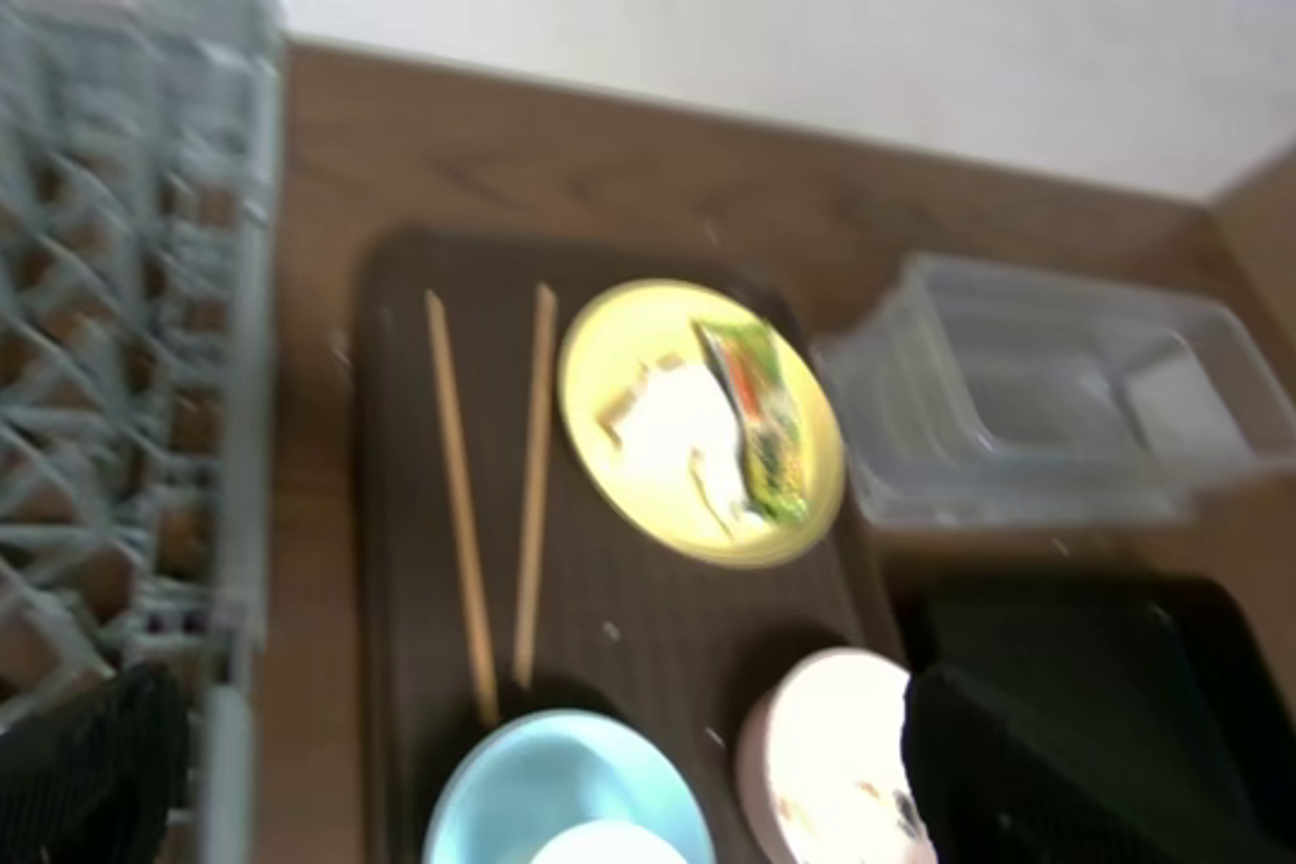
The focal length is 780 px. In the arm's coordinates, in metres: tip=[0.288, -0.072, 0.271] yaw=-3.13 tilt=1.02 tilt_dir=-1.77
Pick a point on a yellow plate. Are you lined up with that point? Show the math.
Yellow plate: pixel (596, 375)
Going straight down, the gripper lands at: (315, 831)
Gap right in the picture ~ 0.128 m
Gap up in the picture ~ 0.249 m
Picture right, in the arm's axes = (cos(yaw), sin(yaw)) = (cos(-3.13), sin(-3.13)) = (-1.000, -0.012)
Picture up, in the arm's axes = (-sin(yaw), cos(yaw)) = (0.012, -1.000)
Move = gap right * picture right + gap up * picture up = 0.128 * (-1.000, -0.012) + 0.249 * (0.012, -1.000) = (-0.125, -0.251) m
Goal = tip + move = (0.288, -0.072) + (-0.125, -0.251) = (0.163, -0.323) m
Distance to move = sqrt((-0.125)**2 + (-0.251)**2) = 0.280 m
Lined up (within 0.02 m)? 0.280 >= 0.02, so no
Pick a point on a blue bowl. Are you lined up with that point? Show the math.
Blue bowl: pixel (534, 769)
Going straight down, the gripper lands at: (315, 831)
Gap right in the picture ~ 0.088 m
Gap up in the picture ~ 0.026 m
Picture right, in the arm's axes = (cos(yaw), sin(yaw)) = (cos(-3.13), sin(-3.13)) = (-1.000, -0.012)
Picture up, in the arm's axes = (-sin(yaw), cos(yaw)) = (0.012, -1.000)
Move = gap right * picture right + gap up * picture up = 0.088 * (-1.000, -0.012) + 0.026 * (0.012, -1.000) = (-0.088, -0.027) m
Goal = tip + move = (0.288, -0.072) + (-0.088, -0.027) = (0.200, -0.099) m
Distance to move = sqrt((-0.088)**2 + (-0.027)**2) = 0.092 m
Lined up (within 0.02 m)? 0.092 >= 0.02, so no
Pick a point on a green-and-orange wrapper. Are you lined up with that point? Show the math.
Green-and-orange wrapper: pixel (757, 428)
Going straight down, the gripper lands at: (315, 831)
Gap right in the picture ~ 0.229 m
Gap up in the picture ~ 0.225 m
Picture right, in the arm's axes = (cos(yaw), sin(yaw)) = (cos(-3.13), sin(-3.13)) = (-1.000, -0.012)
Picture up, in the arm's axes = (-sin(yaw), cos(yaw)) = (0.012, -1.000)
Move = gap right * picture right + gap up * picture up = 0.229 * (-1.000, -0.012) + 0.225 * (0.012, -1.000) = (-0.226, -0.228) m
Goal = tip + move = (0.288, -0.072) + (-0.226, -0.228) = (0.062, -0.300) m
Distance to move = sqrt((-0.226)**2 + (-0.228)**2) = 0.321 m
Lined up (within 0.02 m)? 0.321 >= 0.02, so no
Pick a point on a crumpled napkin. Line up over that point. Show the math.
Crumpled napkin: pixel (668, 433)
Going straight down, the gripper lands at: (315, 831)
Gap right in the picture ~ 0.175 m
Gap up in the picture ~ 0.219 m
Picture right, in the arm's axes = (cos(yaw), sin(yaw)) = (cos(-3.13), sin(-3.13)) = (-1.000, -0.012)
Picture up, in the arm's axes = (-sin(yaw), cos(yaw)) = (0.012, -1.000)
Move = gap right * picture right + gap up * picture up = 0.175 * (-1.000, -0.012) + 0.219 * (0.012, -1.000) = (-0.172, -0.221) m
Goal = tip + move = (0.288, -0.072) + (-0.172, -0.221) = (0.116, -0.293) m
Distance to move = sqrt((-0.172)**2 + (-0.221)**2) = 0.280 m
Lined up to begin with (within 0.02 m)? 0.280 >= 0.02, so no
